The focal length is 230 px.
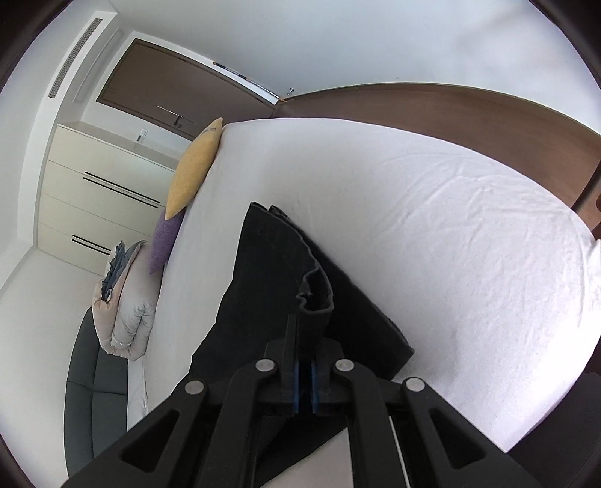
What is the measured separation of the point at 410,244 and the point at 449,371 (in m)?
0.083

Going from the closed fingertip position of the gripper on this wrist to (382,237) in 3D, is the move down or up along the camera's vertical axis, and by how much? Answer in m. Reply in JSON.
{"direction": "up", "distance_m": 0.052}

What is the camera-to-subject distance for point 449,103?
2.306 feet

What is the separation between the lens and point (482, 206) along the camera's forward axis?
0.105 m

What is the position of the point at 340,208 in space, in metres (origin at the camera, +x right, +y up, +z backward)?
(0.034, 0.046, -0.200)

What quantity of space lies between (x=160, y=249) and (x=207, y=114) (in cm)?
226.9

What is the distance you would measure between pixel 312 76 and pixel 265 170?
1774mm

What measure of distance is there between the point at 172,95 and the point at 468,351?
338.1 cm

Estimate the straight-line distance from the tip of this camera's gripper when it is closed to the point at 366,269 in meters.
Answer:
0.062

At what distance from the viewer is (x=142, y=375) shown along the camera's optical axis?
110.3cm

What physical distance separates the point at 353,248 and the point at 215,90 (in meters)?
3.248

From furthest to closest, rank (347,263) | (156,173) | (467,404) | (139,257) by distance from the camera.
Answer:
(156,173) > (139,257) > (347,263) > (467,404)

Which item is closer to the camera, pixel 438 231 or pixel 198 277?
pixel 438 231

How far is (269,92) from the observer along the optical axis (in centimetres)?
241.1

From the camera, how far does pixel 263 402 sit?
0.062 meters

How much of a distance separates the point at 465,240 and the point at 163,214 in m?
1.366

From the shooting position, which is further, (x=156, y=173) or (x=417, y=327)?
(x=156, y=173)

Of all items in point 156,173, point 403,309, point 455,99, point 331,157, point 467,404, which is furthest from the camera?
point 156,173

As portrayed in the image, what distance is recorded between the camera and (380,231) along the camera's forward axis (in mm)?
161

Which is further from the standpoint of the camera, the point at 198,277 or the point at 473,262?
the point at 198,277

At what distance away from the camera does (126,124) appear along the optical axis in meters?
1.913

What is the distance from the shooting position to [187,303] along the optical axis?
54.2cm

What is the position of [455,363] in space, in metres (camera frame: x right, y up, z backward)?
(0.082, -0.056, -0.095)

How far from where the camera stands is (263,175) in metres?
0.371

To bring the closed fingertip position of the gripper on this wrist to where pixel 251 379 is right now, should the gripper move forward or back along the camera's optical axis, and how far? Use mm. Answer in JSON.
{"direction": "back", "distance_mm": 61}

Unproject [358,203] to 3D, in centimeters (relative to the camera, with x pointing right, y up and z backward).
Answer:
(4.6, 4.7, -18.5)

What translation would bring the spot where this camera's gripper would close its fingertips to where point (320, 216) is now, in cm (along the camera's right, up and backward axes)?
(1.6, 7.8, -9.0)
